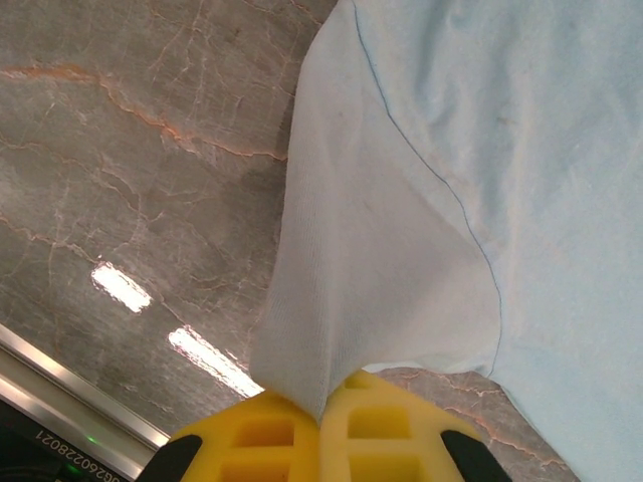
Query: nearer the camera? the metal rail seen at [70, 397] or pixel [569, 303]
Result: metal rail seen at [70, 397]
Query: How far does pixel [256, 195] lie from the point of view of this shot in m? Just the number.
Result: 0.199
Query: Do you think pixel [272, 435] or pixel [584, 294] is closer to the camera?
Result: pixel [272, 435]
